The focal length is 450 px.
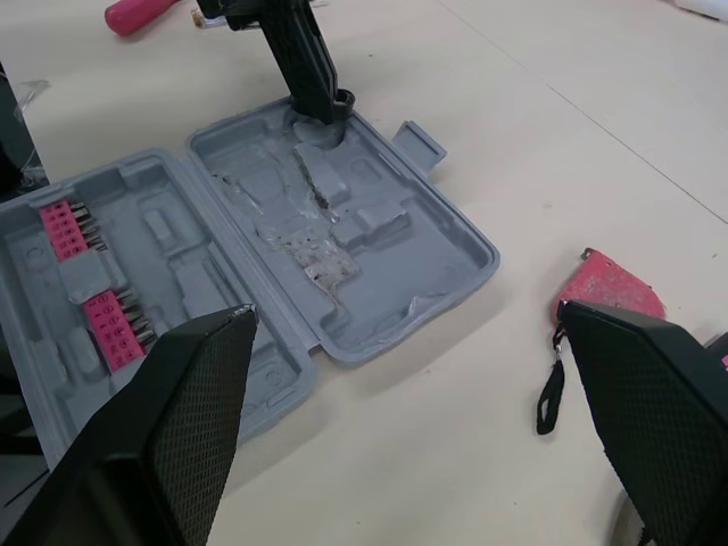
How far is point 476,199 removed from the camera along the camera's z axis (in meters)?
0.315

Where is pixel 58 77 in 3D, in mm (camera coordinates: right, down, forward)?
(-252, -160, 362)

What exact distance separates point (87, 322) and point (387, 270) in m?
0.167

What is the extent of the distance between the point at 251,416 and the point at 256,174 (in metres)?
0.170

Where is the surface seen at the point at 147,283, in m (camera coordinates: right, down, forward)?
(-0.124, 0.006, 0.252)

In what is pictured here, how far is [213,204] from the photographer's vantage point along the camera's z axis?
28.0 centimetres

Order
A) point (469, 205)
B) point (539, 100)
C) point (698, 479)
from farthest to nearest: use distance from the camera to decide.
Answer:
point (539, 100)
point (469, 205)
point (698, 479)

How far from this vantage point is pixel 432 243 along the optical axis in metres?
0.280

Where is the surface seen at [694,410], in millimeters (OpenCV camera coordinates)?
(45, 19, 61)

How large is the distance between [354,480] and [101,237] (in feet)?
0.676

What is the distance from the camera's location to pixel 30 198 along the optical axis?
265mm

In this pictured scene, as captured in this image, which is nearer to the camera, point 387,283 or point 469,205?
point 387,283

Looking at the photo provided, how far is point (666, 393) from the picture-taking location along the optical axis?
66mm

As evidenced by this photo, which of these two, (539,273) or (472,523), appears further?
(539,273)

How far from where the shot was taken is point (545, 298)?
0.271 meters

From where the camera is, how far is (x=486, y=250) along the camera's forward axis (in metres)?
0.266

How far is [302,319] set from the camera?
0.785 feet

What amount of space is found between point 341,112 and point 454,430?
0.218 m

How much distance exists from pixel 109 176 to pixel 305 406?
0.195 m

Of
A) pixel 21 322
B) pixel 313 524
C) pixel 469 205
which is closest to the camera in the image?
pixel 313 524

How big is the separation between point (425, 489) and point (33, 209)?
27.5 centimetres

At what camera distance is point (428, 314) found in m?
0.237

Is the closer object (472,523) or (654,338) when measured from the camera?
(654,338)
